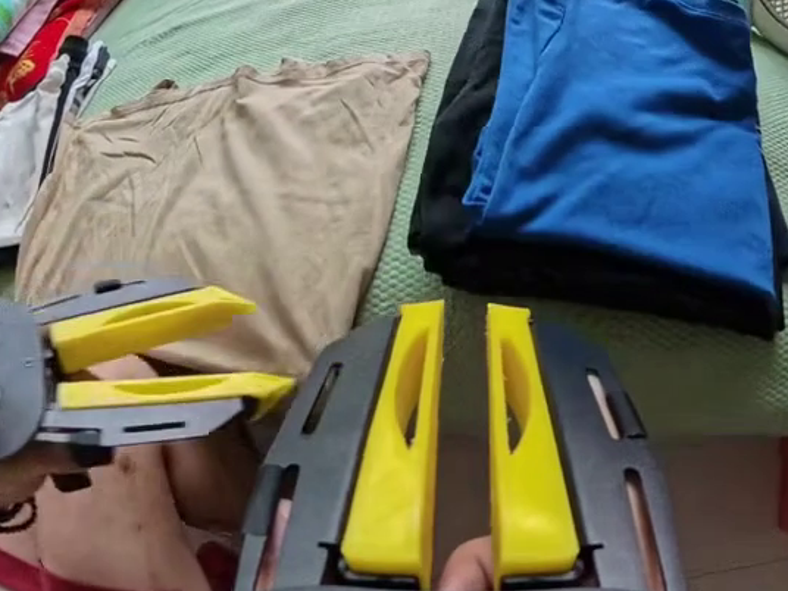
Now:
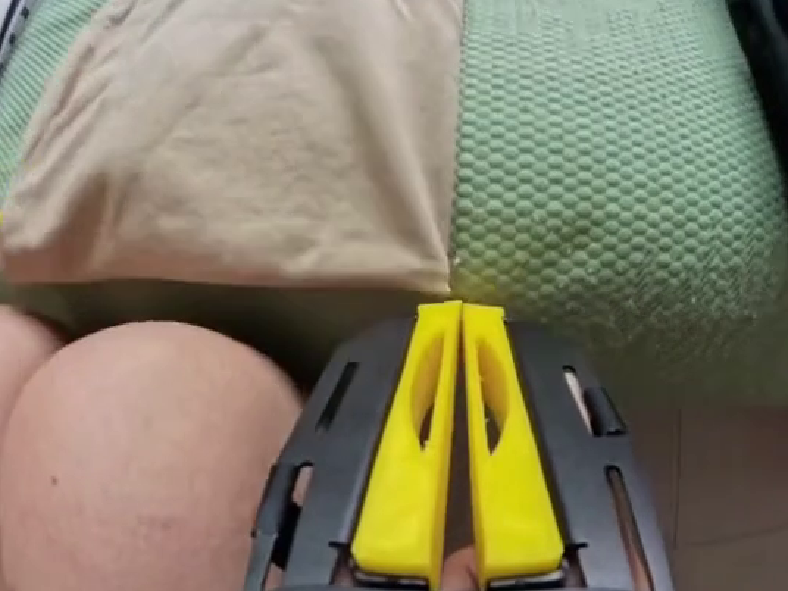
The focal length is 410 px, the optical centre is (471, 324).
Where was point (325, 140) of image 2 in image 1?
[205, 264]
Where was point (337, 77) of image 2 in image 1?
[216, 227]
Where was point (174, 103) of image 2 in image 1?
[145, 237]
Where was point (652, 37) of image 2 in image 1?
[392, 173]
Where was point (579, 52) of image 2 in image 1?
[336, 197]
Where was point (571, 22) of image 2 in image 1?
[341, 174]
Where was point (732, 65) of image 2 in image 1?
hidden
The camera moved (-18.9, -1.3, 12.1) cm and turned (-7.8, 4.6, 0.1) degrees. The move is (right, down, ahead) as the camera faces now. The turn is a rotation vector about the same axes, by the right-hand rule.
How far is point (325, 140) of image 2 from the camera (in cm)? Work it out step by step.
Match in image 1: (205, 264)
Lens distortion: too large to triangulate
Depth by eye ≈ 15.8 cm
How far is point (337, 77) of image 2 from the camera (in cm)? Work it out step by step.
Match in image 1: (216, 227)
Lens distortion: too large to triangulate
Depth by eye ≈ 16.5 cm
